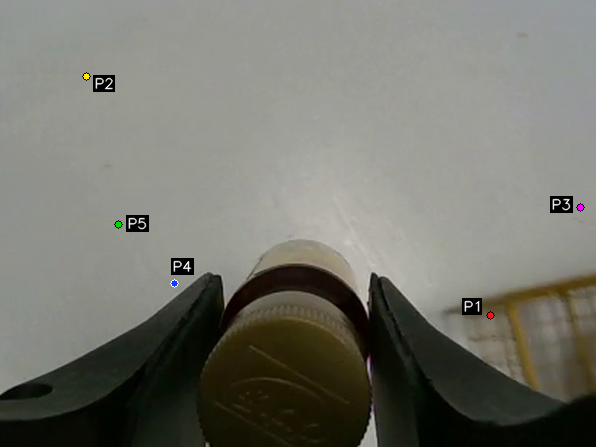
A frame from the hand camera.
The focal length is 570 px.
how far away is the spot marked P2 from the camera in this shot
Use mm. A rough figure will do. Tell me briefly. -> I'd estimate 425 mm.
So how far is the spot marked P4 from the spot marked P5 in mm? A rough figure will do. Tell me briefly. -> 57 mm
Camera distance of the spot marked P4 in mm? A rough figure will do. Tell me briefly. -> The spot marked P4 sits about 392 mm away.
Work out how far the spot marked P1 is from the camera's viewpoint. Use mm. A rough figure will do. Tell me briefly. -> 390 mm or so.
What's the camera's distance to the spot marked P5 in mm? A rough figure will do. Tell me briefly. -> The camera is 401 mm from the spot marked P5.
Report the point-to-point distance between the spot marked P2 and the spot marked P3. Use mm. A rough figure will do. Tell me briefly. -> 376 mm or so.
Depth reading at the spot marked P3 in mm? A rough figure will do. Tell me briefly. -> It's 409 mm away.
